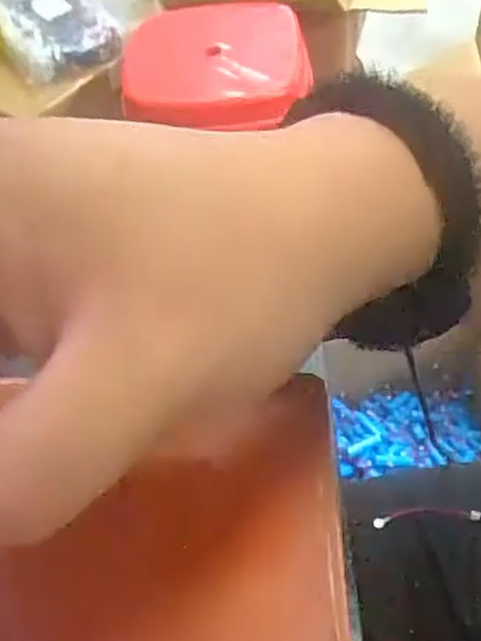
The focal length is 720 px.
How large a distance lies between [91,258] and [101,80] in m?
1.078

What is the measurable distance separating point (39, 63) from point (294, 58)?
0.388m

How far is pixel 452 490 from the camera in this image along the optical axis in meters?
0.405

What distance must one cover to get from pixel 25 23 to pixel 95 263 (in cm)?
122.3

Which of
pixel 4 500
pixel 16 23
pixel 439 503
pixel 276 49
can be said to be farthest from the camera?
pixel 16 23

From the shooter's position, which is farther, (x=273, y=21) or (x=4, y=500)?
(x=273, y=21)

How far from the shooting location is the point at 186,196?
0.134 m

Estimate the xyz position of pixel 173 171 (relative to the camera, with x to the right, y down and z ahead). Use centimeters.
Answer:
(-1.2, -2.7, 13.5)

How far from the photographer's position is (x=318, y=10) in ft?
3.867

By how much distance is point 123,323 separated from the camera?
0.120 m

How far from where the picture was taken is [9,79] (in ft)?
3.818

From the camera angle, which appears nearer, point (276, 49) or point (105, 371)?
point (105, 371)

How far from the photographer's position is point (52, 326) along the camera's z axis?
0.417 feet

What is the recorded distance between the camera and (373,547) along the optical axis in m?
0.407

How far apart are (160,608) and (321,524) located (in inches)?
1.91

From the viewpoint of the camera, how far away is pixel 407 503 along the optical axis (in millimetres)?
408

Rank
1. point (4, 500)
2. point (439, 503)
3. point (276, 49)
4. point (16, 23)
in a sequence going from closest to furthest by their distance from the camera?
point (4, 500)
point (439, 503)
point (276, 49)
point (16, 23)

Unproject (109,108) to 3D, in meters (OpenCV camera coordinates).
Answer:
(-0.206, -0.332, 1.160)

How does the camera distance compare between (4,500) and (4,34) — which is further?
(4,34)

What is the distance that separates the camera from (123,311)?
0.121m

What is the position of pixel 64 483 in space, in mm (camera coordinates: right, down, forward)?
(-28, 26, 113)

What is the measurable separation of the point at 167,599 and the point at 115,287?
0.103 meters
